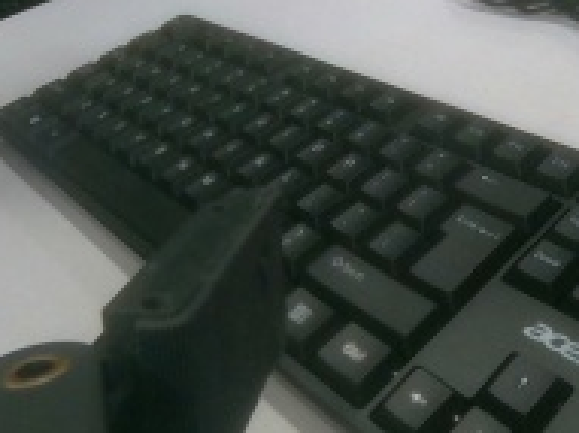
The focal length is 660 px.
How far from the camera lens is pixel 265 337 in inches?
3.80

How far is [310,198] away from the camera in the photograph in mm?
244

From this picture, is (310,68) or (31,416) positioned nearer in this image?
(31,416)

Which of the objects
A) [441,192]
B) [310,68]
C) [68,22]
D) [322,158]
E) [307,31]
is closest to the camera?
[441,192]

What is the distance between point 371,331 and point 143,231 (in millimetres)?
106

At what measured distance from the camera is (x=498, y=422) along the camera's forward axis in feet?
0.52

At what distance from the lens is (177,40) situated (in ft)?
1.28

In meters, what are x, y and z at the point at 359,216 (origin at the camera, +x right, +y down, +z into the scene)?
(0.025, 0.000, 0.229)

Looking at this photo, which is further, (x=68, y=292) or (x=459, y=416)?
(x=68, y=292)

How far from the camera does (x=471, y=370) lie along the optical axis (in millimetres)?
175

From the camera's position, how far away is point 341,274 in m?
0.21

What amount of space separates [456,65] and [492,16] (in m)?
0.06

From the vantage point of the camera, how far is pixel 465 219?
0.21 m

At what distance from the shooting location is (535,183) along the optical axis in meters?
0.22

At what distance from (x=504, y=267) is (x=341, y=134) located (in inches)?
3.93

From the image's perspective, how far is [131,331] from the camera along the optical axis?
7.6cm

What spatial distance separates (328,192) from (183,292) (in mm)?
167

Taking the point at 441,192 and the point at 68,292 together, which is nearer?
the point at 441,192

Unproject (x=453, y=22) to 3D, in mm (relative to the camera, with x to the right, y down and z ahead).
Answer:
(95, -113, 369)

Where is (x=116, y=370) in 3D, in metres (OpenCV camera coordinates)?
(-0.018, 0.017, 0.077)

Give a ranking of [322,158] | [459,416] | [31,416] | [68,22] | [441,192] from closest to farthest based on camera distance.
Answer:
[31,416], [459,416], [441,192], [322,158], [68,22]

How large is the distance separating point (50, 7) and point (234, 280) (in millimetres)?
513

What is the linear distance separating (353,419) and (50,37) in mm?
398
